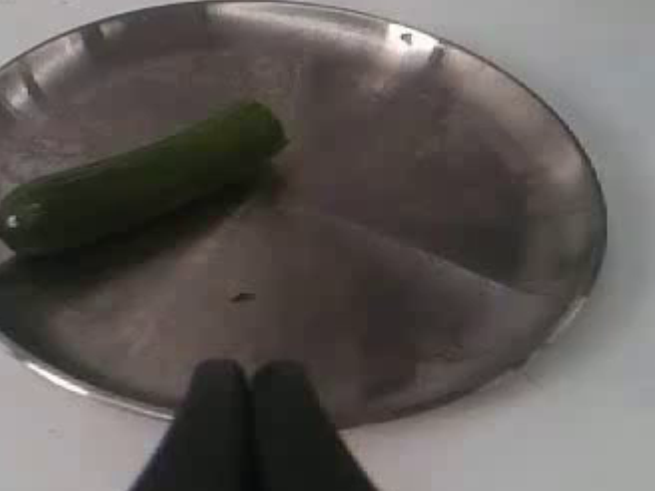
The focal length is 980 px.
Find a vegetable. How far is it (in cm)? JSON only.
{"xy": [142, 182], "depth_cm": 36.1}
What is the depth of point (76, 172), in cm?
35.9
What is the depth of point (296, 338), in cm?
33.0
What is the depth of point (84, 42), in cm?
45.7
